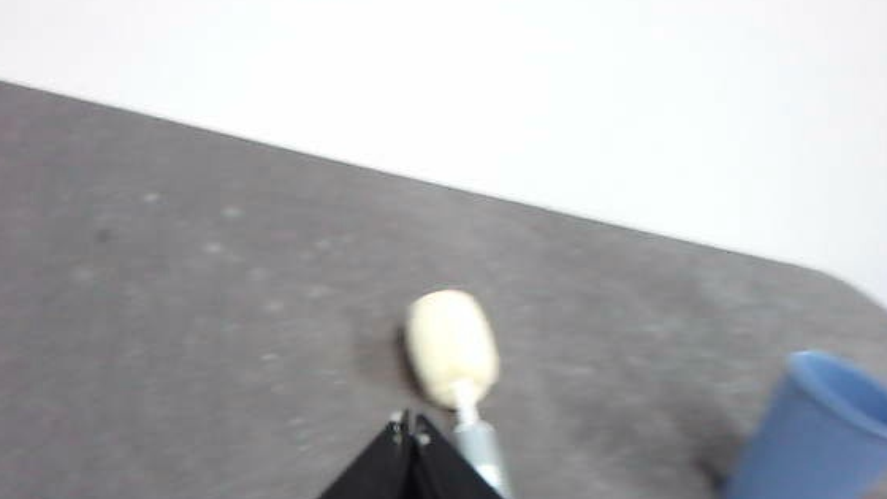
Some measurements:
**After a horizontal mirror of the image, is the cup found to the left or right of the sponge?**
left

**In the camera view, is neither 'the gripper is left of the cup' nor 'the cup is right of the gripper' false?**
yes

